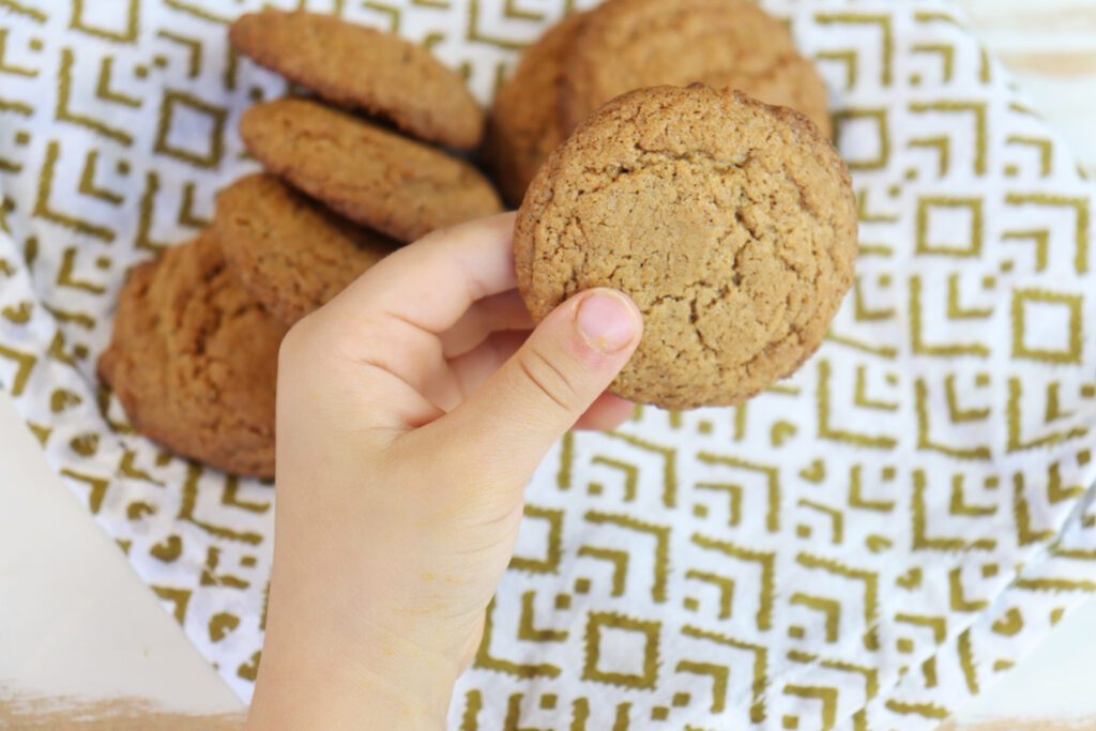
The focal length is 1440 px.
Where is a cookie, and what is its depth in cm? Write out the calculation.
Location: (695, 239)
Endpoints: (544, 167), (839, 302)
Apparent span = √((839 − 544)² + (302 − 167)²) = 324 px
True span ≈ 6.1 cm
Distance = focal length × true span ÷ apparent span = 1440 × 6.1 ÷ 324 = 27.1 cm
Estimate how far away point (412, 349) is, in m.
0.303
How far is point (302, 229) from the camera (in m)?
0.336
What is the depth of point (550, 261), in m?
0.271
